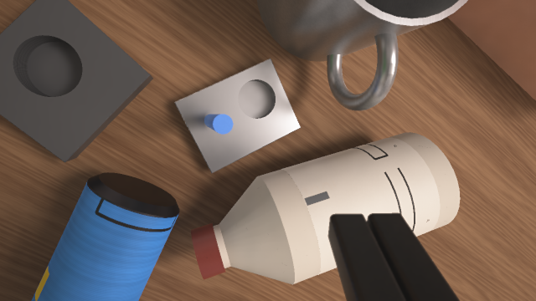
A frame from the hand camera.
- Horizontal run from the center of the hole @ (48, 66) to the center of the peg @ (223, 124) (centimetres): 9 centimeters
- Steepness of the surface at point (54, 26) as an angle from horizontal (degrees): 0 deg
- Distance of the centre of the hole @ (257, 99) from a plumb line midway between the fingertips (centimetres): 5 centimeters
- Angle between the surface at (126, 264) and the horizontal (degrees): 23 deg
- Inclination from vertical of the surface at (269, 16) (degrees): 0 deg
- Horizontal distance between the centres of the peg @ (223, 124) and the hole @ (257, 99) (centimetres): 3 centimeters
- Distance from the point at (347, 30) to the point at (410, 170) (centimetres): 9 centimeters
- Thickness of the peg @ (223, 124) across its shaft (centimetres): 1 centimeter
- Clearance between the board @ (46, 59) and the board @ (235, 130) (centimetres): 2 centimeters
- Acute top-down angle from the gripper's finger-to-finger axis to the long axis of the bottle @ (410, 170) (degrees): 13 deg
